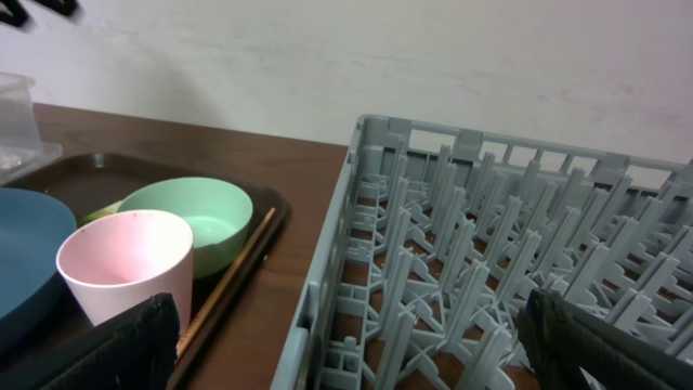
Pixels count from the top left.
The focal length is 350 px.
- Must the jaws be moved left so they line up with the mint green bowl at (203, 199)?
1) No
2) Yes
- 2
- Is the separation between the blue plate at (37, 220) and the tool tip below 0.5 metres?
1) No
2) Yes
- 2
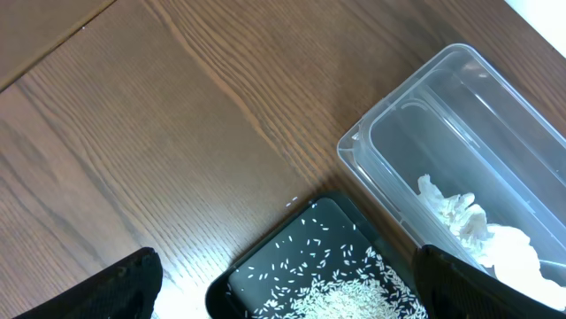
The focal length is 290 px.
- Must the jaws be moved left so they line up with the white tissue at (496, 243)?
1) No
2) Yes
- 1
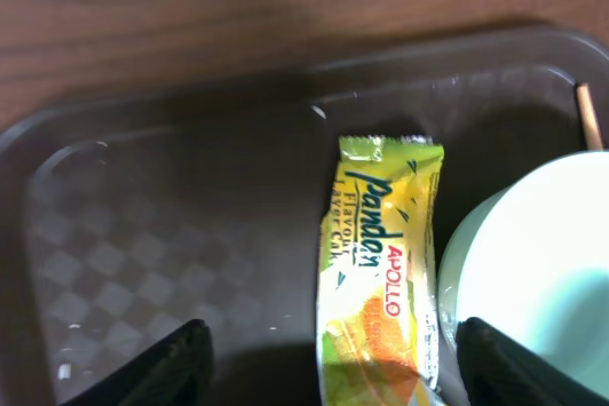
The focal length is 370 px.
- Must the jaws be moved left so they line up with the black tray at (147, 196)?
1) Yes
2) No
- 1
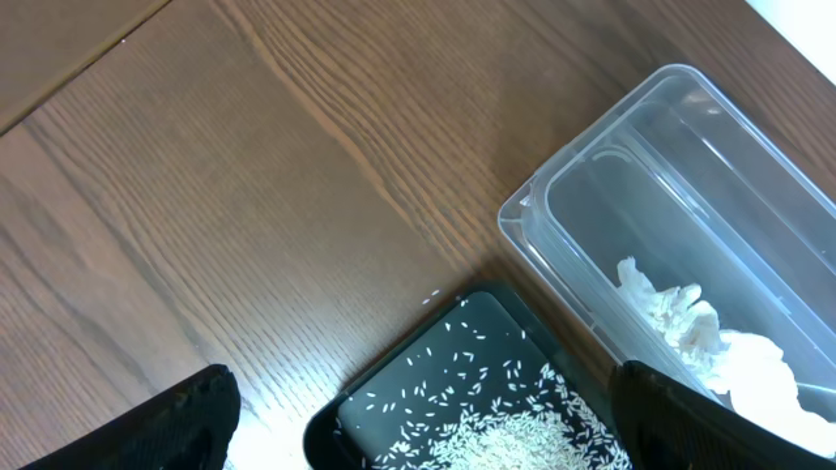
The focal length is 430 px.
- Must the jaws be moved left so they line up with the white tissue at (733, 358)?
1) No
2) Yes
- 1
